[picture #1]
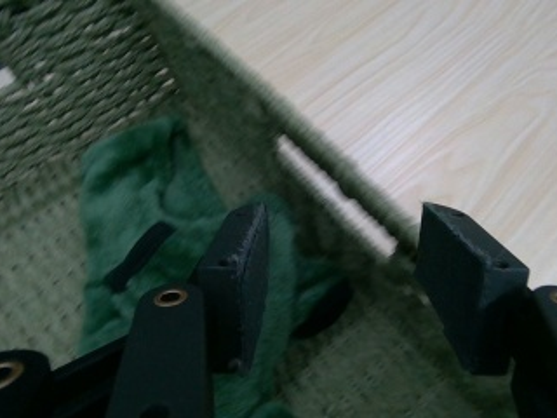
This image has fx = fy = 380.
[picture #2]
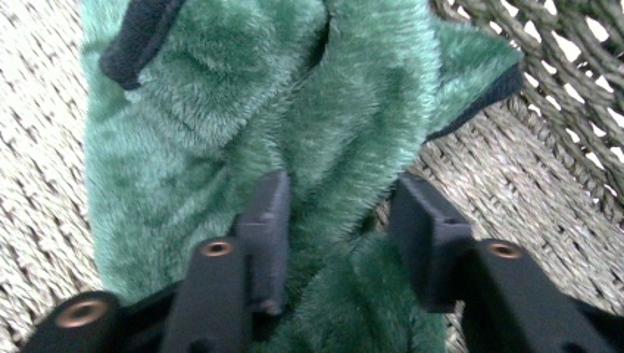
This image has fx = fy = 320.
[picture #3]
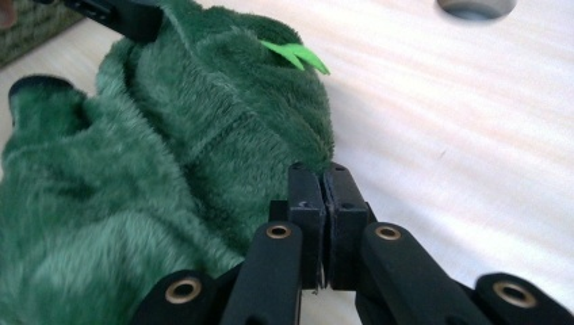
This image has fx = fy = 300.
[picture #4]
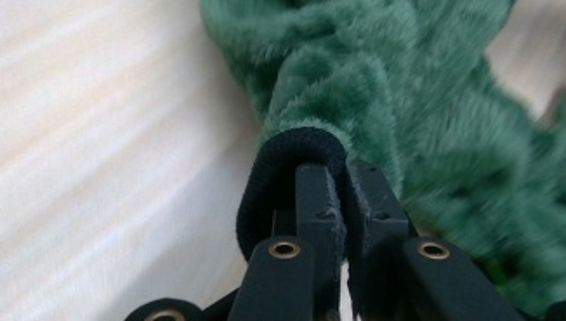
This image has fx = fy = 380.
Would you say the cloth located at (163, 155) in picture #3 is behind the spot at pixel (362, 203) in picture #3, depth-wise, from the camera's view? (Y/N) Y
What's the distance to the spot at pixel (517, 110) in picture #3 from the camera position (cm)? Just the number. 15.7
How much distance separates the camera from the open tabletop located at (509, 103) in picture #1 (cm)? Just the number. 29.3
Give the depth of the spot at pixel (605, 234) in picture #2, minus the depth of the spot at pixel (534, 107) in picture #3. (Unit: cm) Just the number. -2.6
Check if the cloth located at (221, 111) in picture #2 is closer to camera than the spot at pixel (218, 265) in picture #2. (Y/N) N
